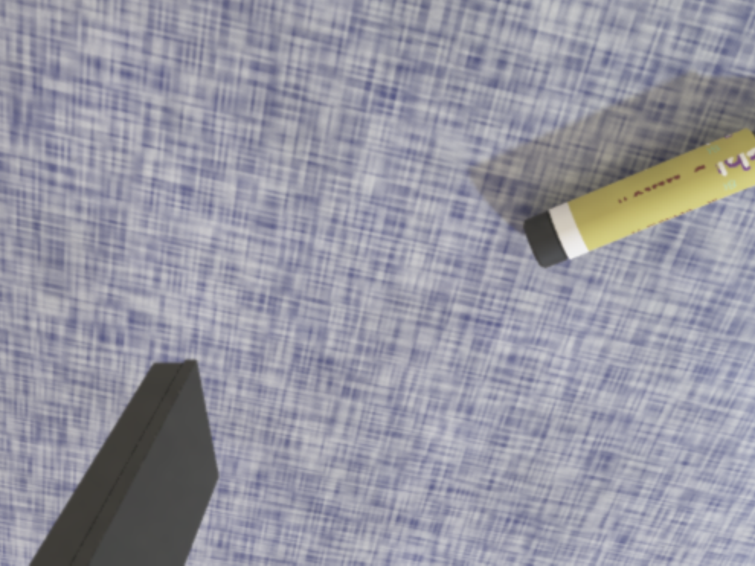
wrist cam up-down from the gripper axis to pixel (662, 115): Up by 8 millimeters
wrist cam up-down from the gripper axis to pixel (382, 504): Down by 140 millimeters
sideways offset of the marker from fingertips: Right by 43 millimeters
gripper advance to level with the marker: 101 millimeters
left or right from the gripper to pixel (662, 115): Right
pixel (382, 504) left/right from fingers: Left by 39 millimeters
